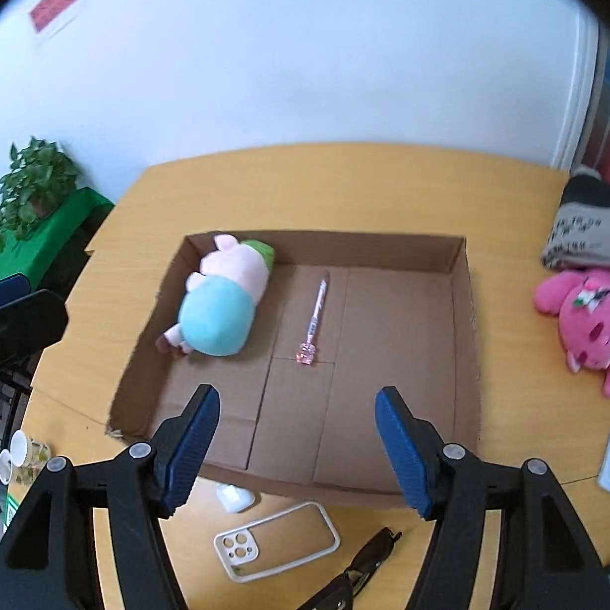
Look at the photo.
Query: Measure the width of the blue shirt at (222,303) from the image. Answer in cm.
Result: Side to side, the width of the blue shirt at (222,303) is about 9.6 cm.
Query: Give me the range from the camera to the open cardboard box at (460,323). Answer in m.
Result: The estimated depth of the open cardboard box at (460,323) from the camera is 0.357 m.
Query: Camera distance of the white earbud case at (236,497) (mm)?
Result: From the lens, the white earbud case at (236,497) is about 305 mm away.
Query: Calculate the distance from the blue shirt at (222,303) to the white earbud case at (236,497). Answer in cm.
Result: The straight-line distance between the blue shirt at (222,303) and the white earbud case at (236,497) is 24.6 cm.
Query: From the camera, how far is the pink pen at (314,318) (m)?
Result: The camera is separated from the pink pen at (314,318) by 0.429 m.
